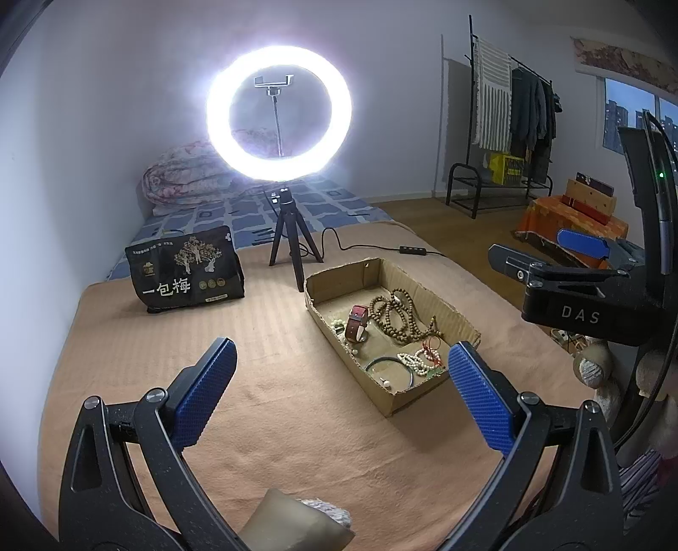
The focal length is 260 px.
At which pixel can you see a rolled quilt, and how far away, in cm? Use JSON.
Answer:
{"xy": [187, 181], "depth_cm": 99.6}

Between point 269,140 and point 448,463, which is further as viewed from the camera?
point 269,140

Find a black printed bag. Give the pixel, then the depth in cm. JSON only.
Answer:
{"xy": [187, 269], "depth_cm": 43.9}

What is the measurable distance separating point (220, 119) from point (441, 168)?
2.173m

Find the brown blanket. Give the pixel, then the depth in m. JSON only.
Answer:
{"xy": [254, 380], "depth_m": 0.330}

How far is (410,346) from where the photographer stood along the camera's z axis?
37.6 centimetres

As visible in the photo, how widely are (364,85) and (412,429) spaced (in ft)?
6.310

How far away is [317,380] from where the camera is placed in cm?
33.4

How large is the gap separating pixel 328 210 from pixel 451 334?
0.697 metres

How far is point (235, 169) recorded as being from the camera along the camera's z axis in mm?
415

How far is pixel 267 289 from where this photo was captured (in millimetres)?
519

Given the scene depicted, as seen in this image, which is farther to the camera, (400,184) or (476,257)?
(400,184)

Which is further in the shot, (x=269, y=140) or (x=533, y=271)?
(x=269, y=140)

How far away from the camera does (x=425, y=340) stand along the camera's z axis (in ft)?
1.264

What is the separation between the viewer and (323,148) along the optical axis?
1.439ft

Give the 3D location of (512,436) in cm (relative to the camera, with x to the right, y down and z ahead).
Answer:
(5.1, 5.0, 5.2)

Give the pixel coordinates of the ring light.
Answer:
[279, 113]

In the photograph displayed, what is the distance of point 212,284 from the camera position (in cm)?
45.7

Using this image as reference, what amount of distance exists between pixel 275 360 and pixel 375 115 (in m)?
1.830

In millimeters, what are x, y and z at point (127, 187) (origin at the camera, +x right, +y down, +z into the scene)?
(-912, -345, 809)

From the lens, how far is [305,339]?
403 mm
